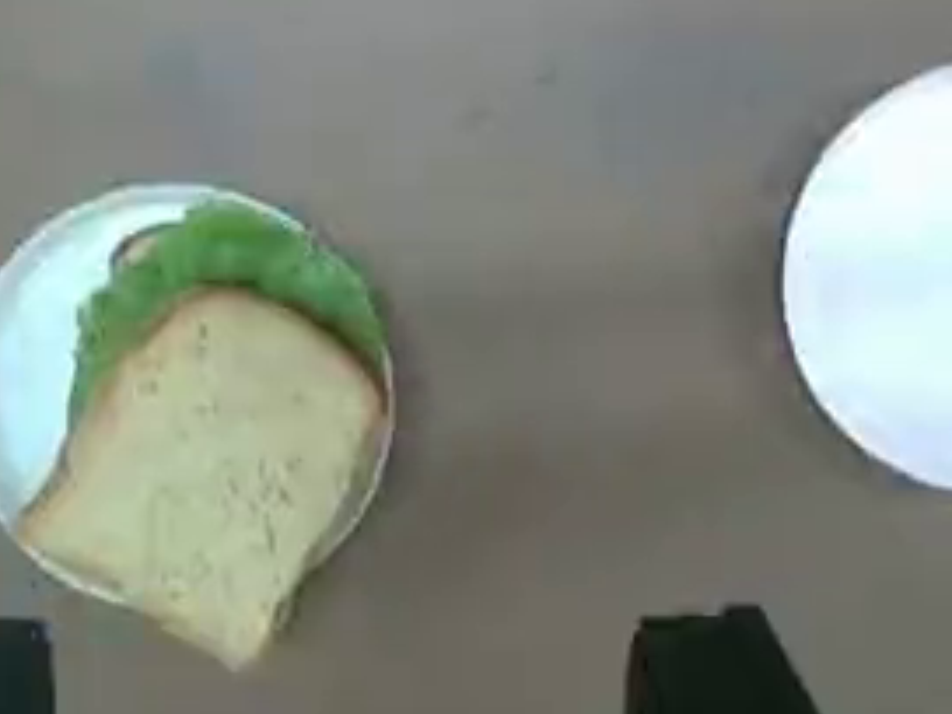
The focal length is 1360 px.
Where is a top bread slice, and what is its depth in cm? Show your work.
Position in the image: (225, 442)
Endpoints: (131, 602), (301, 317)
Size in pixels = √((301 − 131)² + (602 − 317)²) = 332 px
Physical size ≈ 13.8 cm
Depth = focal length × physical size ÷ size in pixels = 1360 × 13.8 ÷ 332 = 56.5 cm
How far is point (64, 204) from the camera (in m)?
0.591
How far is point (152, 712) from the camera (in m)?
0.609
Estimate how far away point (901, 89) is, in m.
0.570
